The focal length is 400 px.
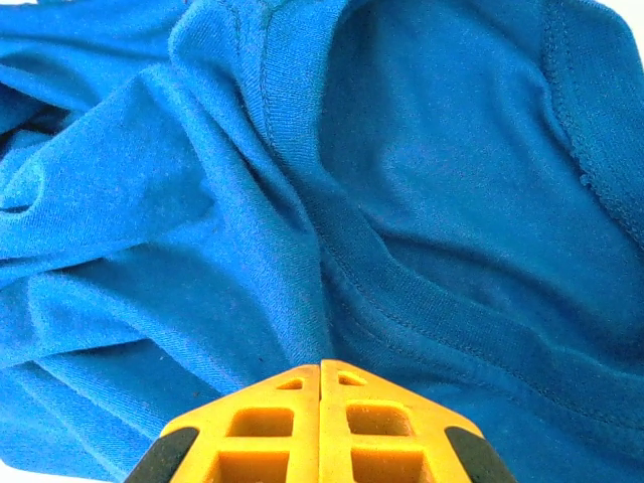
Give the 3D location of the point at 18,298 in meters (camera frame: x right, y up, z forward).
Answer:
(-0.111, -0.022, 0.145)

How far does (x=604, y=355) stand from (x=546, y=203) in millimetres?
47

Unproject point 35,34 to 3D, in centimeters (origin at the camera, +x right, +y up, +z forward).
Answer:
(-11.1, 8.0, 15.4)

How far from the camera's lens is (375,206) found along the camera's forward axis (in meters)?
0.13

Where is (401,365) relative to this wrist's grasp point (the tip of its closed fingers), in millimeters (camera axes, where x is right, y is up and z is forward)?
(25, -5, 27)

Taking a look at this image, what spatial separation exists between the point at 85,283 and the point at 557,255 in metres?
0.15

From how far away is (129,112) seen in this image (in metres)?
0.13

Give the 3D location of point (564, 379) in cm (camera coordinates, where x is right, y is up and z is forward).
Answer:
(7.1, -4.1, 11.4)

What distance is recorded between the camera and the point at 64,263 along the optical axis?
0.447 feet

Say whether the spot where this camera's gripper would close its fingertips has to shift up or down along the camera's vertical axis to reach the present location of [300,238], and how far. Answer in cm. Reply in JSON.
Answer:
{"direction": "up", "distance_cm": 3.4}

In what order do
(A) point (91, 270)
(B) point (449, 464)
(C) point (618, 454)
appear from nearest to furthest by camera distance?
(B) point (449, 464)
(C) point (618, 454)
(A) point (91, 270)

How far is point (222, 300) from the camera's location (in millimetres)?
130

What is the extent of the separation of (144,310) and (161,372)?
2.3cm

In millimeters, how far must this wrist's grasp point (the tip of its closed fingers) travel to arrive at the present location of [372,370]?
33

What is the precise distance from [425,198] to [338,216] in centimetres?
2.8

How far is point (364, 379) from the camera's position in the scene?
82 mm

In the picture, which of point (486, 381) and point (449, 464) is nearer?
point (449, 464)

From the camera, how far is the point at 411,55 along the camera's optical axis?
13.2cm

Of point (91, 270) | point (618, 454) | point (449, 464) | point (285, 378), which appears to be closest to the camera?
point (449, 464)

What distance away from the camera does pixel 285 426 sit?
0.07m

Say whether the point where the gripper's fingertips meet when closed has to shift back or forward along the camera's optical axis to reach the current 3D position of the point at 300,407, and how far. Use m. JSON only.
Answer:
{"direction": "back", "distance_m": 0.023}

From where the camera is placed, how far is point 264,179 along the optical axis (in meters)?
0.12

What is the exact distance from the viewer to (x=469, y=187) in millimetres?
125

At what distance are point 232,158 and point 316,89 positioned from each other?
0.03 m

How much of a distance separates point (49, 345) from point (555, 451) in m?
0.16

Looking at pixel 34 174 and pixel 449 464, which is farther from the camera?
pixel 34 174

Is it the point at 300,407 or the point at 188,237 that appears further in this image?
the point at 188,237
